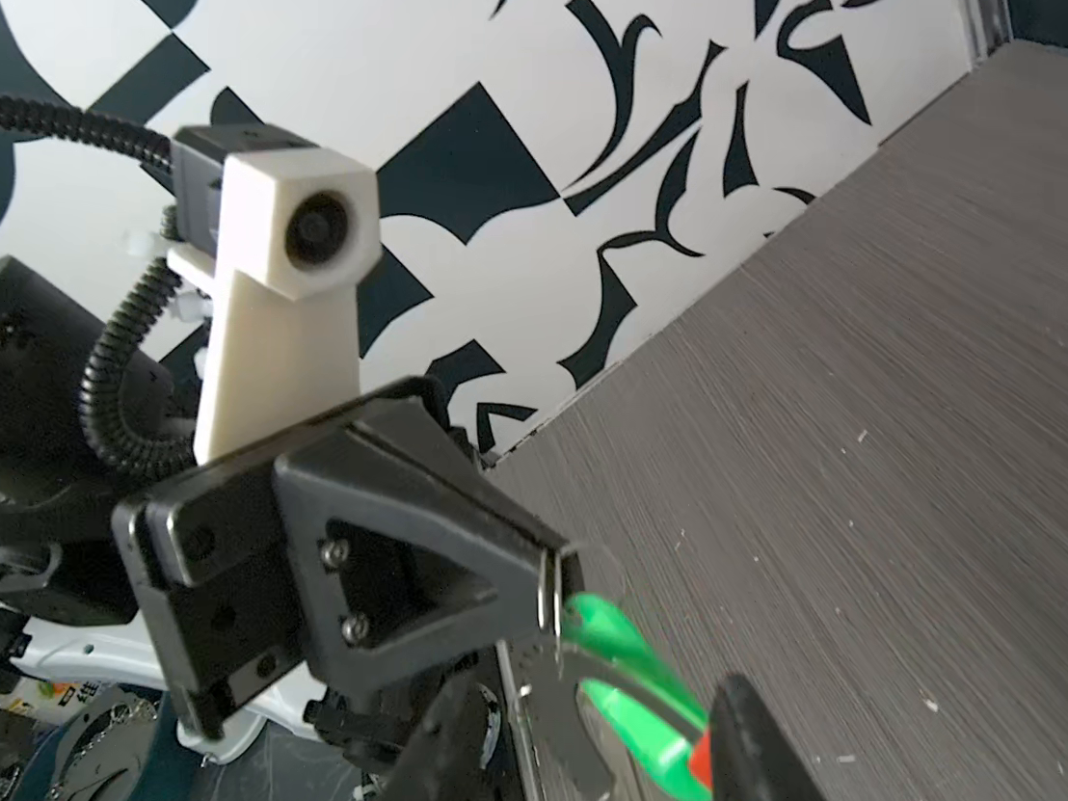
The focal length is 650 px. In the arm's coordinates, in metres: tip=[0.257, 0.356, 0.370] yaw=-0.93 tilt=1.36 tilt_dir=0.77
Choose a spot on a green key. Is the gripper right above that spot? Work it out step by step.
Green key: pixel (633, 735)
Going straight down, the gripper lands: below the picture
Error right in the picture ~ -0.021 m
Error up in the picture ~ 0.015 m
Picture right, in the arm's axes = (cos(yaw), sin(yaw)) = (cos(-0.93), sin(-0.93)) = (0.598, -0.802)
Picture up, in the arm's axes = (-sin(yaw), cos(yaw)) = (0.802, 0.598)
Move = error right * picture right + error up * picture up = -0.021 * (0.598, -0.802) + 0.015 * (0.802, 0.598) = (-0.001, 0.026) m
Goal = tip + move = (0.257, 0.356) + (-0.001, 0.026) = (0.256, 0.382) m
Length of the move = sqrt((-0.001)**2 + 0.026**2) = 0.026 m
Lined up (within 0.02 m)? 0.026 >= 0.02, so no
